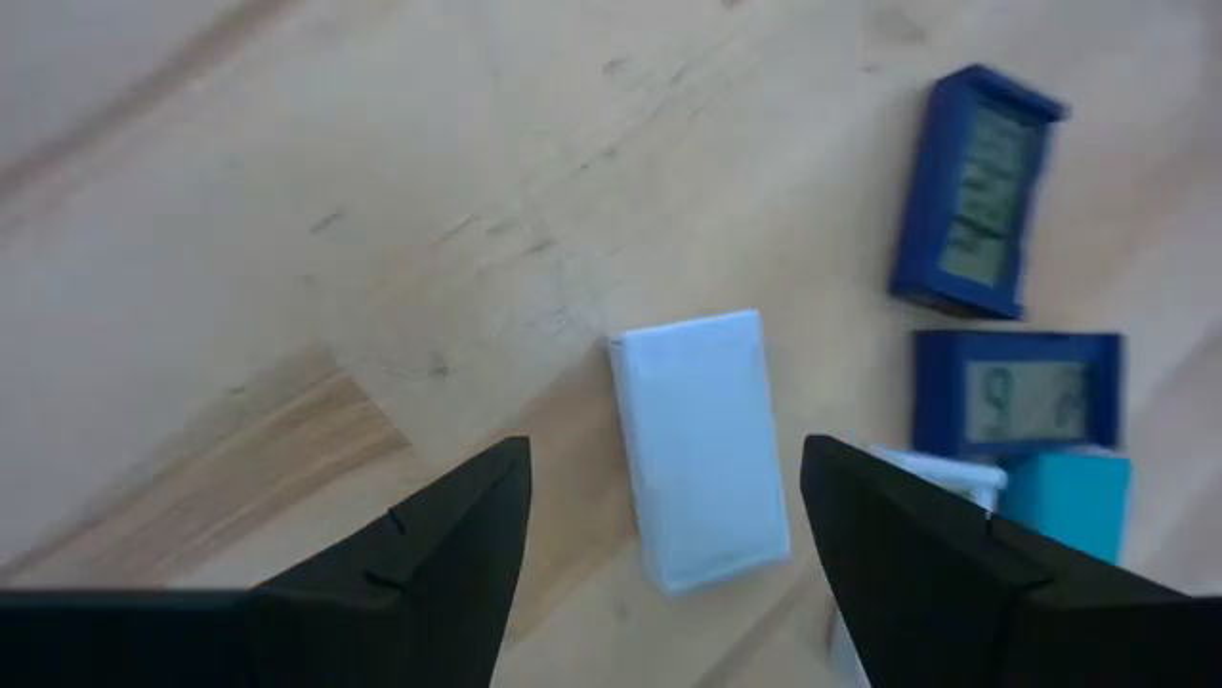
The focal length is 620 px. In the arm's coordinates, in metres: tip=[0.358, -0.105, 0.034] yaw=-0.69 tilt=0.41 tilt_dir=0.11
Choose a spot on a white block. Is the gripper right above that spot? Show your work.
White block: pixel (690, 365)
Spot straight below the gripper: (618, 425)
Offset right in the image ≈ 0.015 m
Offset up in the image ≈ 0.014 m
Image right, in the arm's axes = (cos(yaw), sin(yaw)) = (cos(-0.69), sin(-0.69)) = (0.771, -0.637)
Image up, in the arm's axes = (-sin(yaw), cos(yaw)) = (0.637, 0.771)
Move = offset right · image right + offset up · image up = 0.015 · (0.771, -0.637) + 0.014 · (0.637, 0.771) = (0.020, 0.001) m
New position = tip + move = (0.358, -0.105) + (0.020, 0.001) = (0.378, -0.104) m
Length of the move = √(0.020² + 0.001²) = 0.02002 m
Lined up (within 0.02 m)? 0.02002 ≥ 0.02, so no
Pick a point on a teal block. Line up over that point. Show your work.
Teal block: pixel (1066, 494)
Spot straight below the gripper: (618, 425)
Offset right in the image ≈ 0.130 m
Offset up in the image ≈ -0.026 m
Image right, in the arm's axes = (cos(yaw), sin(yaw)) = (cos(-0.69), sin(-0.69)) = (0.771, -0.637)
Image up, in the arm's axes = (-sin(yaw), cos(yaw)) = (0.637, 0.771)
Move = offset right · image right + offset up · image up = 0.130 · (0.771, -0.637) + (-0.026) · (0.637, 0.771) = (0.084, -0.103) m
New position = tip + move = (0.358, -0.105) + (0.084, -0.103) = (0.442, -0.208) m
Length of the move = √(0.084² + (-0.103)²) = 0.133 m
Already lined up (within 0.02 m)? 0.133 ≥ 0.02, so no
